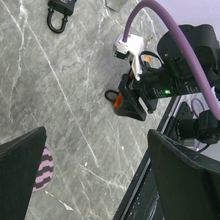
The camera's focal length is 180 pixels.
How far is the orange padlock located at (117, 99) displaced sideways from the gripper fingers?
a. right 3.7 centimeters
b. left 3.7 centimeters
Answer: a.
Is the orange padlock located at (117, 99) beyond where the jaws end up after a 10 centimeters advance along their pointing direction?
a. No
b. Yes
Answer: b.
